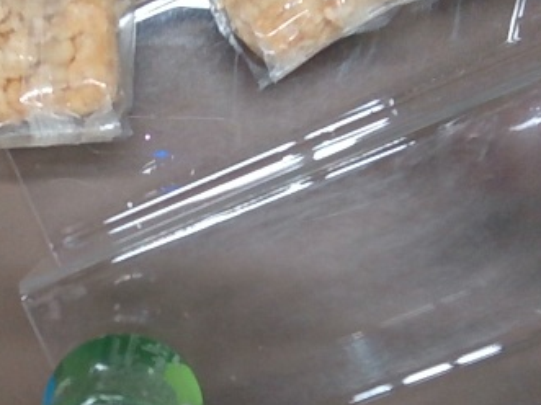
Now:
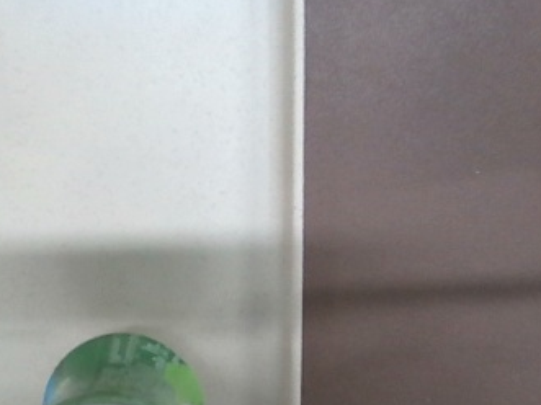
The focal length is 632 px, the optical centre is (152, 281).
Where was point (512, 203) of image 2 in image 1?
out of view
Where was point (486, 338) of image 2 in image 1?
out of view
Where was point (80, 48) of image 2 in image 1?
out of view
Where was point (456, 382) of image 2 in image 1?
out of view
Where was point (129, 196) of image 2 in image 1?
out of view
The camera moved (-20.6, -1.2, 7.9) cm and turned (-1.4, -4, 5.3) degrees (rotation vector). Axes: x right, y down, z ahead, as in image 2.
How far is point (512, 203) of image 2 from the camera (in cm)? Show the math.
In image 1: out of view, so can't triangulate
Estimated depth: about 21.4 cm
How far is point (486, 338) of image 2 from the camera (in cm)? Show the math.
In image 1: out of view, so can't triangulate
Estimated depth: about 22.4 cm
